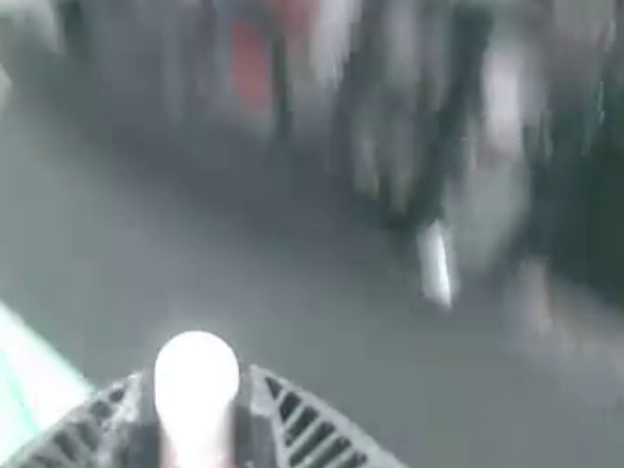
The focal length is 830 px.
[INFO] the spot at pixel 399,278 depth value: 55.1 cm
[INFO] measured depth of the spot at pixel 602,404: 51.2 cm
[INFO] the spot at pixel 145,326 observed depth: 46.8 cm
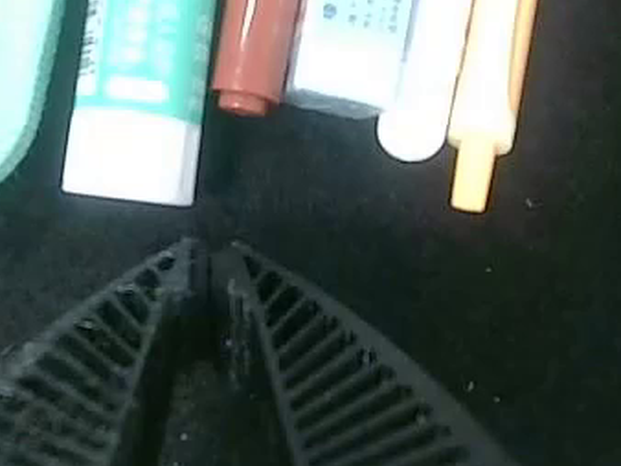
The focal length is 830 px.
[INFO] the spot at pixel 2,151 depth value: 13.6 cm
[INFO] measured depth of the spot at pixel 83,230: 15.1 cm
[INFO] the spot at pixel 405,57 observed depth: 14.2 cm
